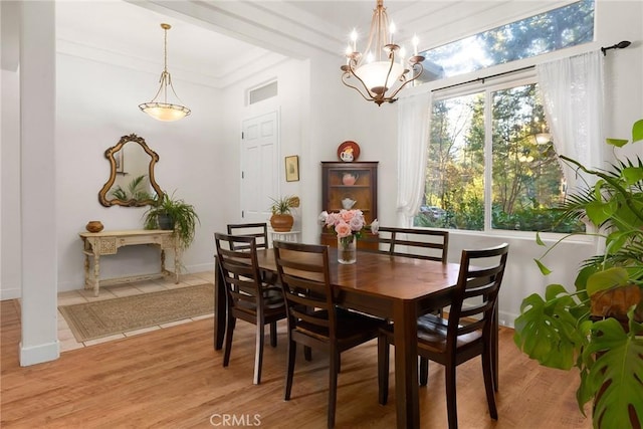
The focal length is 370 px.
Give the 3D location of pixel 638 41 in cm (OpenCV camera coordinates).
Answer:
(241, -131, 278)

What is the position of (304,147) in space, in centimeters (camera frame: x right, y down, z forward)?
(-21, -83, 453)

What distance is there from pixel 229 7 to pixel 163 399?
11.2ft

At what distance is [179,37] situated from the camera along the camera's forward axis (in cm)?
468

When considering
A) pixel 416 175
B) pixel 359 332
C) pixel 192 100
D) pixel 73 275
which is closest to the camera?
pixel 359 332

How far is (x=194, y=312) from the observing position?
12.7 ft

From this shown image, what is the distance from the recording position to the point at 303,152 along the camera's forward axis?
454 centimetres

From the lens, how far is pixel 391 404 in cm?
216

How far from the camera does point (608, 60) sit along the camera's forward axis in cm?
290

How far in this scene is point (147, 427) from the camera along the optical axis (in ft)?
6.39

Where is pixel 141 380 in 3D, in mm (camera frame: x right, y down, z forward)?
(-1213, 1115, 2457)

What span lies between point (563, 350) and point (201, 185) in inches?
225

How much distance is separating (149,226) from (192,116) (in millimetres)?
1872

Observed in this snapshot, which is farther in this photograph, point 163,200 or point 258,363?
point 163,200

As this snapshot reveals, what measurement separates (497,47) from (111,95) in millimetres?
4861

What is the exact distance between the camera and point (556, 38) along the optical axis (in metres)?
3.22

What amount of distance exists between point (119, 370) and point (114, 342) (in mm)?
596

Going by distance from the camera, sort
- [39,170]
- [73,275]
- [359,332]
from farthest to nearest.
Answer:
[73,275] → [39,170] → [359,332]

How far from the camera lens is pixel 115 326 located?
3.46 m

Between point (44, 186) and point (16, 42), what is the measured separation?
220 centimetres

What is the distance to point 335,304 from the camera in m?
1.97

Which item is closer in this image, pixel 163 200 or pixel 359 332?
pixel 359 332

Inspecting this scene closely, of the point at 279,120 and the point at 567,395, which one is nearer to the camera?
the point at 567,395
